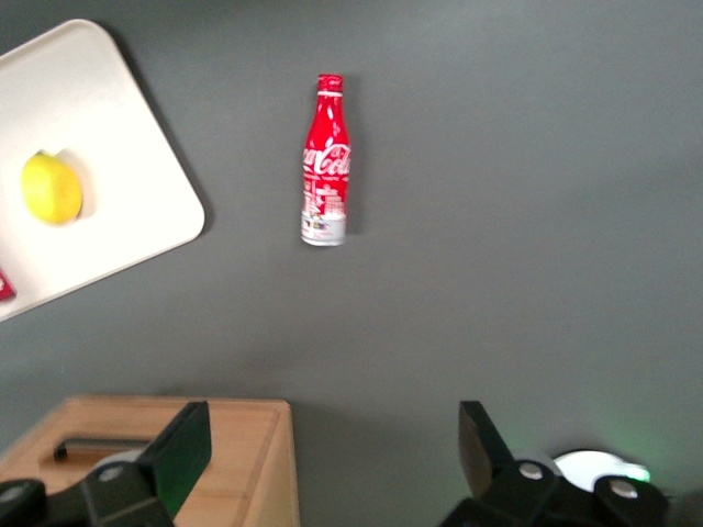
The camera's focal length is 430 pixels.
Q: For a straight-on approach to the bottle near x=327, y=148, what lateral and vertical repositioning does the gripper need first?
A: 23 millimetres to the left and 138 millimetres up should do it.
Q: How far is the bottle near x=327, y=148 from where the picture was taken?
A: It's 457 millimetres away.
